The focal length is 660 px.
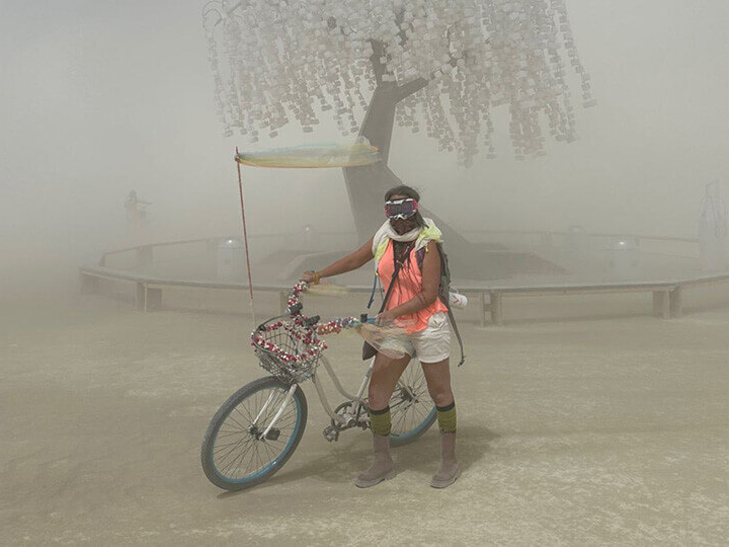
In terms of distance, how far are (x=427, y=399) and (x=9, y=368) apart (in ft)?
11.3

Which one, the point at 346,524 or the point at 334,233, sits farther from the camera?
the point at 334,233

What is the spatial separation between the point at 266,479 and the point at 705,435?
2.29 meters

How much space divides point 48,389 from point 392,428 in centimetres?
259

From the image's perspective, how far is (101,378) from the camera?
4904 mm

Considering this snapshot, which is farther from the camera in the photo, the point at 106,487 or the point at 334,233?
the point at 334,233

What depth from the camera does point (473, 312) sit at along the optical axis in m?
7.53

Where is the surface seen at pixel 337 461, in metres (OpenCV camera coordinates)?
(-0.13, 0.92, 3.23)

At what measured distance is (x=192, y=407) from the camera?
415 cm

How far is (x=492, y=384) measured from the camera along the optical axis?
456cm

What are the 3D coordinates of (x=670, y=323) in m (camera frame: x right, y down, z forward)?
(3.15, 0.52, 6.73)

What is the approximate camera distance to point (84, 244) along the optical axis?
1838cm

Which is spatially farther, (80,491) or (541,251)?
(541,251)

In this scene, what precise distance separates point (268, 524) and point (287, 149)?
1.70 m

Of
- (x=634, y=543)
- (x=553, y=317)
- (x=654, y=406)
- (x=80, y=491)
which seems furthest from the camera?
(x=553, y=317)

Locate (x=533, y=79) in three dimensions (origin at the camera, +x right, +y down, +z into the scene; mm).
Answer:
(2262, -2602, 8786)

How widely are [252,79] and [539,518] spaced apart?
26.7 feet

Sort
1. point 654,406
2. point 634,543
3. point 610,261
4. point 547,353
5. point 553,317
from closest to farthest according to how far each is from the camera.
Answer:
point 634,543 → point 654,406 → point 547,353 → point 553,317 → point 610,261

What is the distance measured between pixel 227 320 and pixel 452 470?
4.74 meters

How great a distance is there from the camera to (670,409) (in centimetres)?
392

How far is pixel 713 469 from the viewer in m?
2.99

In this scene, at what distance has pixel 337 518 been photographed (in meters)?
2.61

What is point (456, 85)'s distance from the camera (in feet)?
31.7
